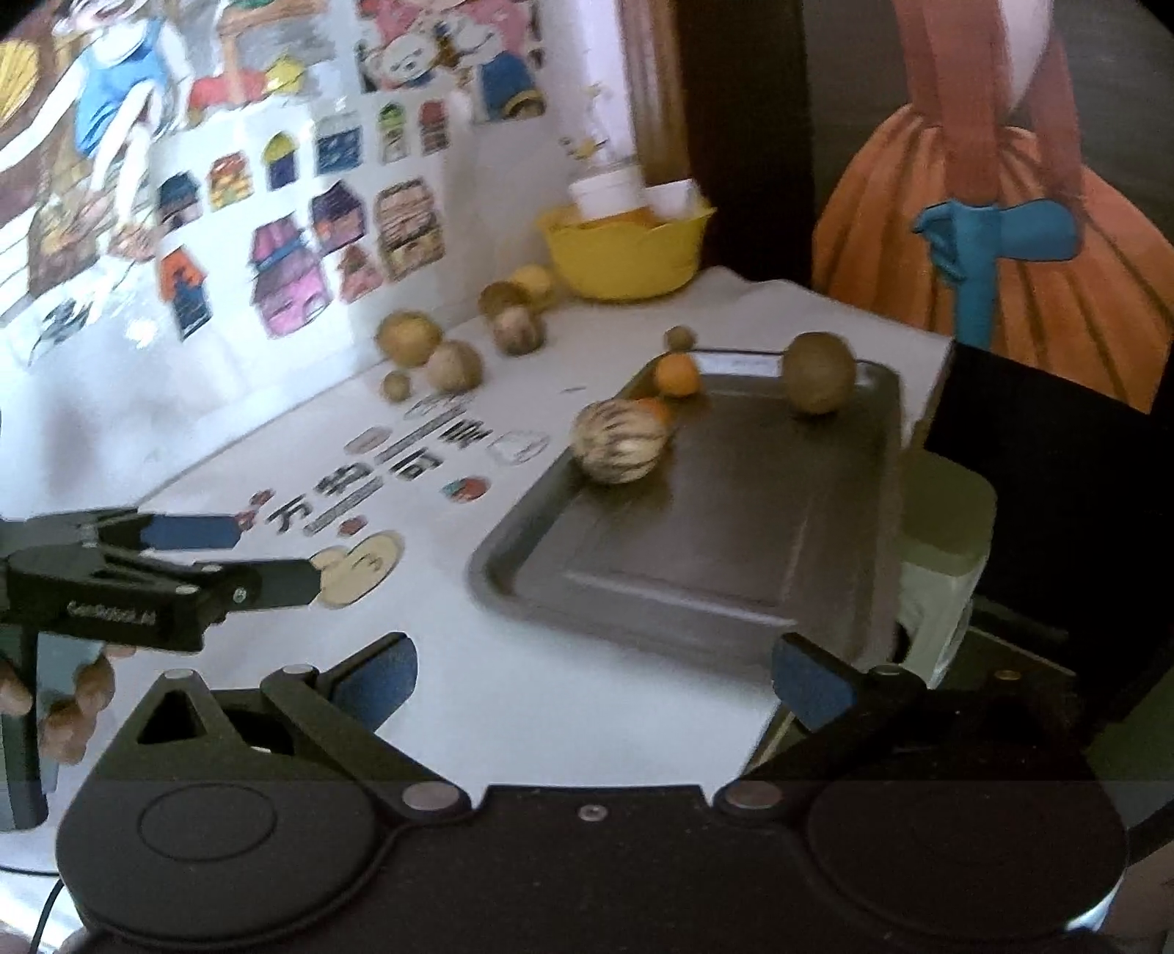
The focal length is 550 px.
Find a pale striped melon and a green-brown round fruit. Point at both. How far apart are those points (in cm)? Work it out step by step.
Pale striped melon: at (621, 440), depth ≈ 30.4 cm
Green-brown round fruit: at (821, 370), depth ≈ 33.3 cm
Offset across the image ≈ 14.5 cm
Depth offset = 33.3 − 30.4 = 2.9 cm
Total distance = √(offset across the image² + depth offset²) = √(14.5² + 2.9²) = 14.8 cm
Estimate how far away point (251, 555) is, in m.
0.32
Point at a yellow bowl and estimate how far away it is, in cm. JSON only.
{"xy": [623, 254], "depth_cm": 53.0}
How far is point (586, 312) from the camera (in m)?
0.58
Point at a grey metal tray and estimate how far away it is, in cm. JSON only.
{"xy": [718, 558], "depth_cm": 27.3}
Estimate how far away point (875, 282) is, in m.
0.72
